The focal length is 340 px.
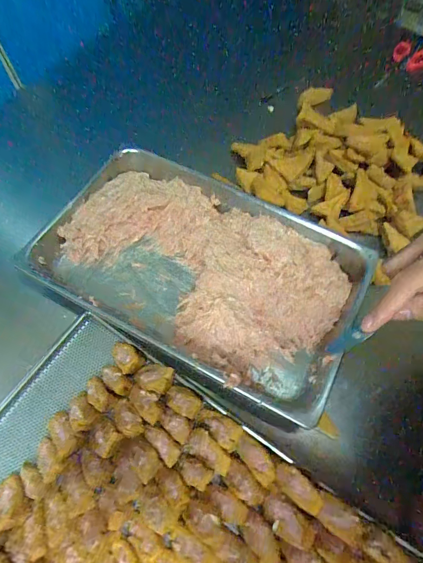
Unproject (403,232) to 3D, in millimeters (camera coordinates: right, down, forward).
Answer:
(372, -95, 668)

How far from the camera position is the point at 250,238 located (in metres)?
0.627

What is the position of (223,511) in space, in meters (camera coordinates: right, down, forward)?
(0.016, 0.300, 0.450)

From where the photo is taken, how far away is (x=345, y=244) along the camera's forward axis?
615 millimetres

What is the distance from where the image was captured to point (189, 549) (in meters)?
0.431

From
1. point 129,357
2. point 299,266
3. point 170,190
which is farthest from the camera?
point 170,190

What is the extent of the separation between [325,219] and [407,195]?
0.166 m

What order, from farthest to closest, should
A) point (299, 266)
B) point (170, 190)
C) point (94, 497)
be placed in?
point (170, 190) → point (299, 266) → point (94, 497)

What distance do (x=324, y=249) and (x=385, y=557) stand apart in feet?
1.456

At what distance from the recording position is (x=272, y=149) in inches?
29.49

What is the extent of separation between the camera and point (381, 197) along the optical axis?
0.704 metres

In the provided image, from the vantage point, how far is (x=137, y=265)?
2.111ft

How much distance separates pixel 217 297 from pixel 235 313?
3.9cm

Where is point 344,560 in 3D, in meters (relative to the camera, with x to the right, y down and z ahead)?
(0.164, 0.344, 0.425)

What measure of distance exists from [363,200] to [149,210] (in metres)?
0.425

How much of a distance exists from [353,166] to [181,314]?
1.530 feet

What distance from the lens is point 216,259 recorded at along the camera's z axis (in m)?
0.611

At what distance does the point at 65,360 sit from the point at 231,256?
0.331m

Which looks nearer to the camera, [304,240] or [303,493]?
[303,493]

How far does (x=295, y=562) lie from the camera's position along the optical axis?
0.436m

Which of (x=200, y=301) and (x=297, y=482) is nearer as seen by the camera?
(x=297, y=482)

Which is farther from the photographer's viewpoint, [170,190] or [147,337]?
[170,190]

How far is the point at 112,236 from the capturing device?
64.1 cm
